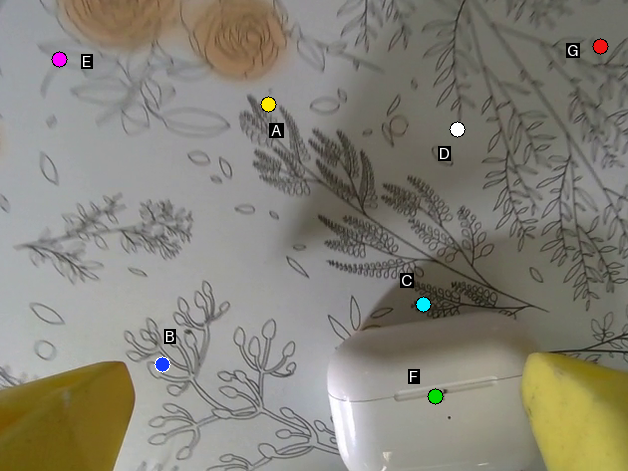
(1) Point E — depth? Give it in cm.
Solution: 12.2
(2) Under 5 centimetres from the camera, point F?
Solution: No
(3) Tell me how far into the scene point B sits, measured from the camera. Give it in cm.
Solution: 12.1
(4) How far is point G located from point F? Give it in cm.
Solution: 11.9
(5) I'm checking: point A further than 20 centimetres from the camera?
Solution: No
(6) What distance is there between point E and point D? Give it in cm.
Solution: 12.7
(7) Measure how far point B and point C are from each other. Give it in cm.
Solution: 8.4
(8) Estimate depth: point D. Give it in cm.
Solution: 12.0
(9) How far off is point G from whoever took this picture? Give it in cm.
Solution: 12.0
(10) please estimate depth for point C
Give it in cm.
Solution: 12.0
